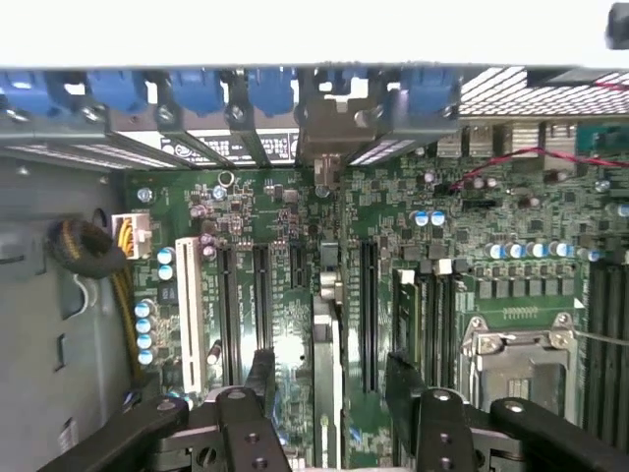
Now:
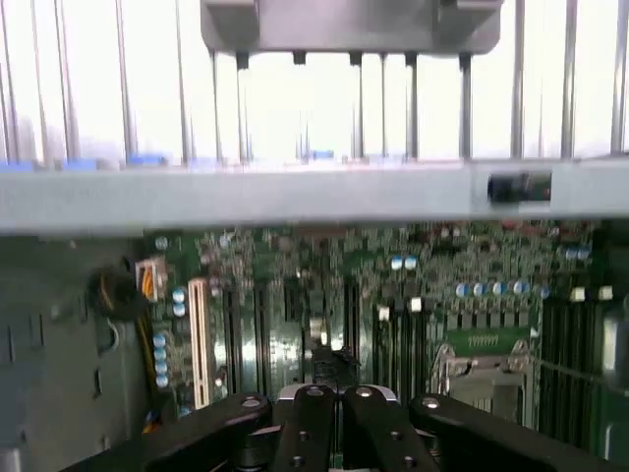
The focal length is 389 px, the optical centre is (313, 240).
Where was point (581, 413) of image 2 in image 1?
out of view
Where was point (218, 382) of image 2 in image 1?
[212, 359]
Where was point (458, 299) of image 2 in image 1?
[492, 263]
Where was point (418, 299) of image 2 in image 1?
[447, 260]
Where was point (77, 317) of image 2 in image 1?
[30, 265]
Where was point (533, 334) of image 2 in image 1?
[577, 306]
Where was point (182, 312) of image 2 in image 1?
[168, 275]
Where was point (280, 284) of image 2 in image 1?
[285, 244]
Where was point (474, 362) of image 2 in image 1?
[510, 337]
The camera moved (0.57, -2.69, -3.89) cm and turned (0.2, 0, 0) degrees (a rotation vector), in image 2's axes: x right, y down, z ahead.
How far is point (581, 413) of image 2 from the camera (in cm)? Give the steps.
Same point in image 1: out of view, so can't triangulate
Depth ≈ 28.3 cm
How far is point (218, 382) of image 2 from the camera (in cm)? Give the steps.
Same point in image 1: (212, 359)
Lens distortion: small
Corrected for the turn = (212, 359) rotated by (-0.2, 0, 0) degrees = (212, 360)
Disparity in y = 360 - 382 = -22 px
Pixels from centre = 360 - 240 = 120 px
Depth = (focal length × move down - pixels from centre × move ahead) / disparity = (389 × (-2.69) - 120 × (-3.89)) / (-22) = (-1046.41 - (-466.8)) / (-22) = -579.61 / (-22) = 26.3 cm
